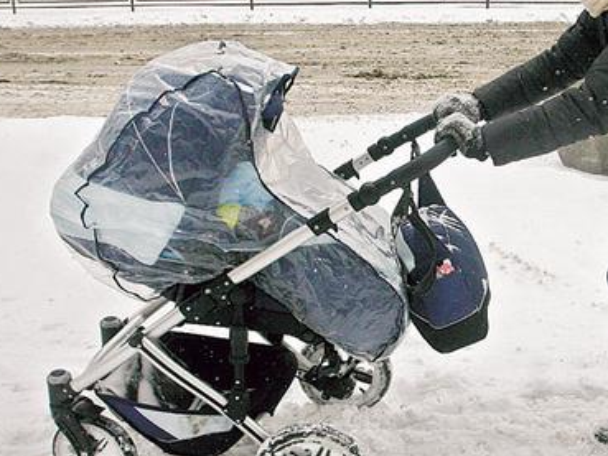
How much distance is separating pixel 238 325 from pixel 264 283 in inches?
6.0

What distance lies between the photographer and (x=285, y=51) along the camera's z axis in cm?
1324

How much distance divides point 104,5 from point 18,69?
871 cm

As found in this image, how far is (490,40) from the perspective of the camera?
550 inches

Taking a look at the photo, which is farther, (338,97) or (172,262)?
(338,97)

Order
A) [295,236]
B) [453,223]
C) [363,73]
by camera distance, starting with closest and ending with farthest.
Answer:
[295,236]
[453,223]
[363,73]

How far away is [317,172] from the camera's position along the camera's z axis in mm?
2895

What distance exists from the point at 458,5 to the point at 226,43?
1742 centimetres

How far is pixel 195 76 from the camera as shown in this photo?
2.57 meters

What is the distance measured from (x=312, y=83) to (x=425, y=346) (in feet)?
23.3

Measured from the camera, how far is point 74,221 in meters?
2.57

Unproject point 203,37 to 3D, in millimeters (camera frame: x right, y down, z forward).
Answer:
(-1679, -3217, 14886)

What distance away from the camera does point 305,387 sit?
3.46 meters

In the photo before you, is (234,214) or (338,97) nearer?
(234,214)

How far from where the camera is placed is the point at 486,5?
18.8 metres

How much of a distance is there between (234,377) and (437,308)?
0.67 m

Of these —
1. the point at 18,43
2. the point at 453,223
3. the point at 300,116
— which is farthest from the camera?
the point at 18,43

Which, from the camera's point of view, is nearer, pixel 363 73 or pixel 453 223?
pixel 453 223

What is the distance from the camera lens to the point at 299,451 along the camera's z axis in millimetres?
2746

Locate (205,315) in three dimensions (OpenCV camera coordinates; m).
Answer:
(-0.29, 0.26, 2.70)

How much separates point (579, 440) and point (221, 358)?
1349mm

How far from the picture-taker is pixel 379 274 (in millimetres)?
2665

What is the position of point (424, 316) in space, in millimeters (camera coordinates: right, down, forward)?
(384, 283, 2791)
